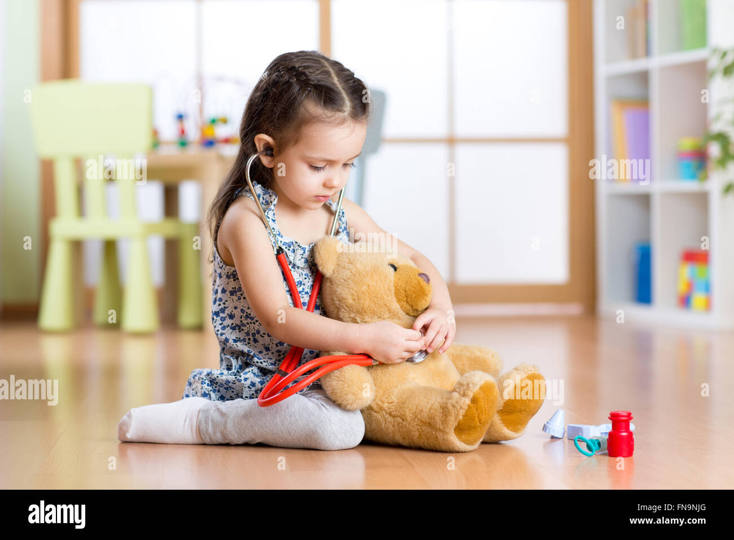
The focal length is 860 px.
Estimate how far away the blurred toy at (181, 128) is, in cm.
296.5
